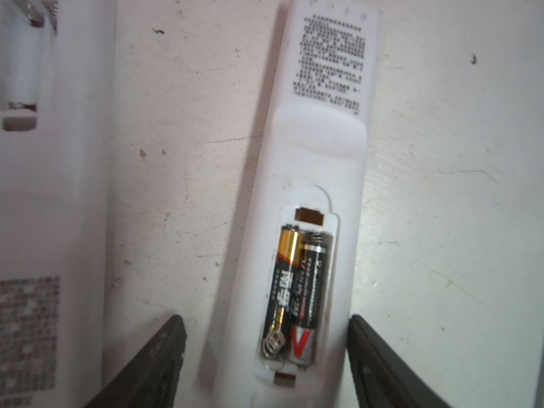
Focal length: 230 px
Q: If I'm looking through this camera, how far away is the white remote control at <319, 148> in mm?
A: 98
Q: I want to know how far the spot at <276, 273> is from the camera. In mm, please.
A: 90
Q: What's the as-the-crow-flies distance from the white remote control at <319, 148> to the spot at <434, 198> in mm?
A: 71
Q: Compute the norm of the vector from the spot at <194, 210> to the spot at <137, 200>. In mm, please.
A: 26
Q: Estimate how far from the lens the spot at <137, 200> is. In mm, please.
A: 101
